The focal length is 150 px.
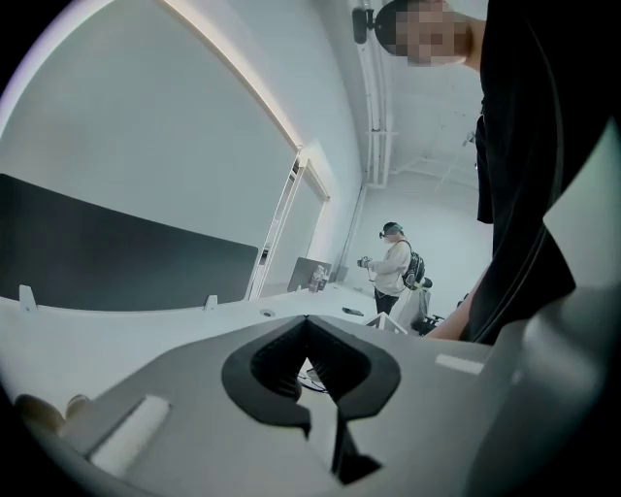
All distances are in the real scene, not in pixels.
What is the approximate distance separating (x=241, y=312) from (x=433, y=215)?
3.534 meters

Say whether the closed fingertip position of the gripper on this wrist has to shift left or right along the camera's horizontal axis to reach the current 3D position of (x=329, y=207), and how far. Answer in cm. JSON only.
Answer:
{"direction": "right", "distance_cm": 23.6}

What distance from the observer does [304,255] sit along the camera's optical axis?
1.555 meters

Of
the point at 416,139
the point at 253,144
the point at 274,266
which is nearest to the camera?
the point at 253,144

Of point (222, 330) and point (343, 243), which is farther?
point (343, 243)

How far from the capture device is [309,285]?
1181 mm

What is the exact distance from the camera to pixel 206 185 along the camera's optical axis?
1.647 feet

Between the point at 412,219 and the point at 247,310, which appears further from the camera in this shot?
the point at 412,219

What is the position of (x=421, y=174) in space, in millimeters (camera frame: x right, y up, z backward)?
(2505, 1607, -2604)

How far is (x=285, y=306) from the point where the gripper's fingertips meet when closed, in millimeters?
667

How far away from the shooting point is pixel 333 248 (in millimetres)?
1924

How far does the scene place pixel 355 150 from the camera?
1902mm

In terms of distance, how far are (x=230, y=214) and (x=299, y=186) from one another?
2.160ft

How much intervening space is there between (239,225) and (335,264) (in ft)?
5.822

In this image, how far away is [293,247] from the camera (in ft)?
4.348

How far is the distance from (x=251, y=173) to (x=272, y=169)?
0.158m

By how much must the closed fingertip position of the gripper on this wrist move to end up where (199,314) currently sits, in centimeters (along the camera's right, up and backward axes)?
(-36.3, -16.7, -27.7)

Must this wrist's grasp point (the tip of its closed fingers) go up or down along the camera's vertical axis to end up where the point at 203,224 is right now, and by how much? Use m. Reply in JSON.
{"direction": "up", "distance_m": 0.144}

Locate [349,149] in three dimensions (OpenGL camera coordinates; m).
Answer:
(0.517, 1.236, -1.630)

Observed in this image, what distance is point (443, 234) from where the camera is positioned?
7.706 ft

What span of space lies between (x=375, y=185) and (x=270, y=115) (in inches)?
105.22

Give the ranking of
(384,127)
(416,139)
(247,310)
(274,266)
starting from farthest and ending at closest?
(416,139) → (384,127) → (274,266) → (247,310)

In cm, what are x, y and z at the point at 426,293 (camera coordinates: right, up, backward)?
(226.0, -91.4, -231.4)

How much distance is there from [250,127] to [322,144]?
615mm

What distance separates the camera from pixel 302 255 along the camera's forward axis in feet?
4.984

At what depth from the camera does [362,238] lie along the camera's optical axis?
108.85 inches

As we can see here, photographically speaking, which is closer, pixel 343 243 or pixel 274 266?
pixel 274 266
